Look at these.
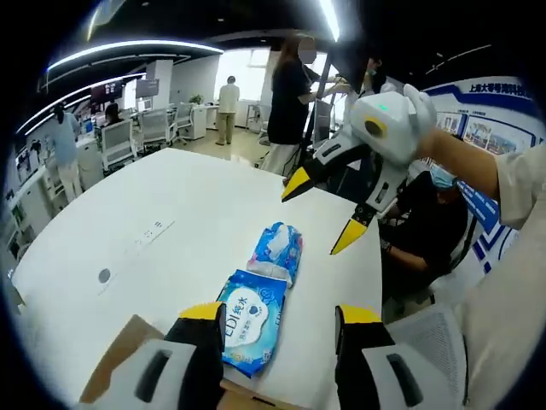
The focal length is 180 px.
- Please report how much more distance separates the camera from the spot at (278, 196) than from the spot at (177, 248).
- roughly 9.8 inches
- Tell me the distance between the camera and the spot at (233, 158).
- roughly 104.9 inches
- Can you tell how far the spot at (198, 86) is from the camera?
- roughly 135.1 inches
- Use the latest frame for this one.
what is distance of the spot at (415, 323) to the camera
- roughly 9.2 inches
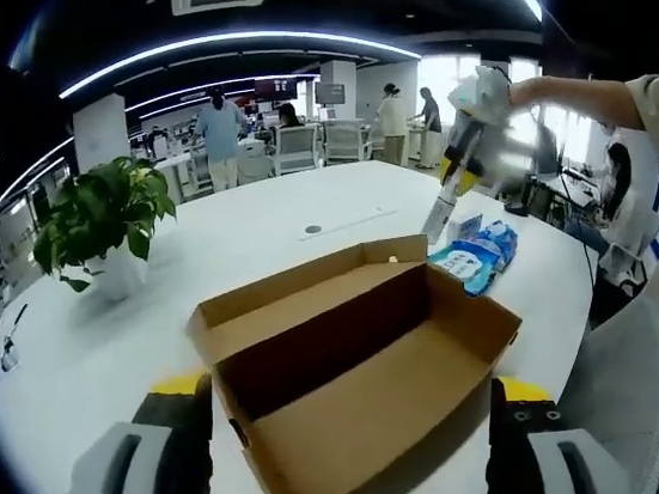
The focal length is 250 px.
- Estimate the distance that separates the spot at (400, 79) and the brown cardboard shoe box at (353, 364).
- roughly 231.0 inches
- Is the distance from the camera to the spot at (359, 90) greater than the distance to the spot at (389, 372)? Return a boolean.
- true
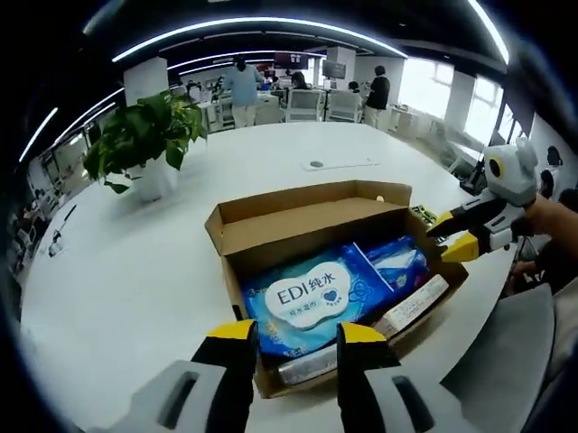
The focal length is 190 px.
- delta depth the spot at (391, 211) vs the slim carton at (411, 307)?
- roughly 3.3 inches
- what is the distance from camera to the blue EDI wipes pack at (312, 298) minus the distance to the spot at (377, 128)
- roughly -110.4 inches
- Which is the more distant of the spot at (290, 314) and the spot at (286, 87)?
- the spot at (286, 87)
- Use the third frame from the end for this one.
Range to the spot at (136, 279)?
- roughly 10.9 inches
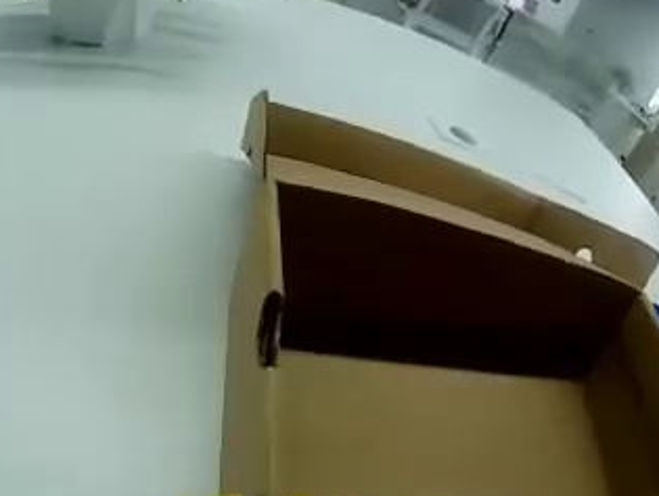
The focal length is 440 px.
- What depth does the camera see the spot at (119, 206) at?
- roughly 10.6 inches
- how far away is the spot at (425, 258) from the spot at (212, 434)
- roughly 5.2 inches
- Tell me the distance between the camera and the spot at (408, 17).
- roughly 90.2 inches
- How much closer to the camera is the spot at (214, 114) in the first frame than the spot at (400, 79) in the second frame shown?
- 37.2 inches
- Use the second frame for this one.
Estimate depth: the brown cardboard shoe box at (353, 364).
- roughly 11.3 inches
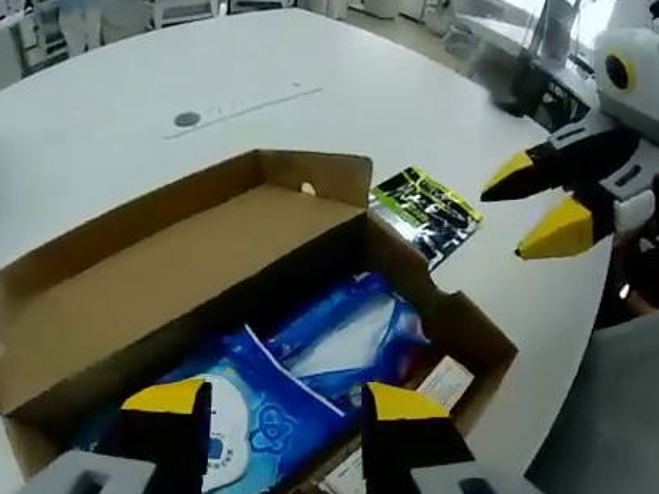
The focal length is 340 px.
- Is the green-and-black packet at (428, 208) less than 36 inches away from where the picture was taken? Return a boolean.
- true
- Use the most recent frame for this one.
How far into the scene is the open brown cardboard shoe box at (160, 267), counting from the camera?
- roughly 9.1 inches
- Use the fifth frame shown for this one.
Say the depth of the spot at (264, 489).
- roughly 6.4 inches
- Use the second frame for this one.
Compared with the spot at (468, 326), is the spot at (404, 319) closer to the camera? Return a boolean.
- false
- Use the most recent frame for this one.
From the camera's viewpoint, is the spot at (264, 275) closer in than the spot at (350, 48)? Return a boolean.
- true
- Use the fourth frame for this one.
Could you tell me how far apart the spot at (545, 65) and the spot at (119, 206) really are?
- roughly 122.4 inches
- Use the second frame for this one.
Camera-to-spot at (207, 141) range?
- roughly 89.1 inches
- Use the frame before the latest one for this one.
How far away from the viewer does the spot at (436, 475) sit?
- roughly 8.3 inches
